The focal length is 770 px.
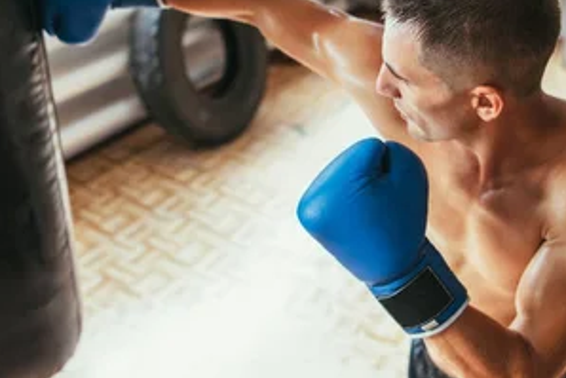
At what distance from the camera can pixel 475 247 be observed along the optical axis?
1.37m

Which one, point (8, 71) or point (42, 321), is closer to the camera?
point (8, 71)

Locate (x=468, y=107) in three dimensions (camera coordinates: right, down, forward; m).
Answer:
(0.27, -0.12, 1.14)

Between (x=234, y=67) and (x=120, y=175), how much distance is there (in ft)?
2.51

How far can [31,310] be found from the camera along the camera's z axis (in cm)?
150

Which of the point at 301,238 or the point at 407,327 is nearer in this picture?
the point at 407,327

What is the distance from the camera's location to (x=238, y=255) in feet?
9.17

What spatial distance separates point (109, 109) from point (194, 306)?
48.0 inches

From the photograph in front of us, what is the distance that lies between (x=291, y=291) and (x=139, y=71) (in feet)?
4.02

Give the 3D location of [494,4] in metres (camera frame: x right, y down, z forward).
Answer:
(0.30, -0.26, 1.09)

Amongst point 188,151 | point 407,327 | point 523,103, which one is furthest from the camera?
point 188,151

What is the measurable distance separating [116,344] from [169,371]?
0.70 ft

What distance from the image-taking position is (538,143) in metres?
1.24

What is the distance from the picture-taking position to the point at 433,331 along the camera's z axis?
103cm

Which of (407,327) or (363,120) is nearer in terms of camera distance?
(407,327)

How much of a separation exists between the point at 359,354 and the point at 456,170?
1119 mm

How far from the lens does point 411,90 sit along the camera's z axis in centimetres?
115

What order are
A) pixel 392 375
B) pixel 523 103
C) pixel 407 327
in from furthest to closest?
1. pixel 392 375
2. pixel 523 103
3. pixel 407 327

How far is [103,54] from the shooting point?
11.2ft

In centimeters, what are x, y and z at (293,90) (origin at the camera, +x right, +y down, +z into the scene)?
(6, -54, 417)

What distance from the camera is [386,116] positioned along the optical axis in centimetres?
146

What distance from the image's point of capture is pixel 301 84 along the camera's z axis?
4244 millimetres

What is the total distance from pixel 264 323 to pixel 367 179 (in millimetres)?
1523
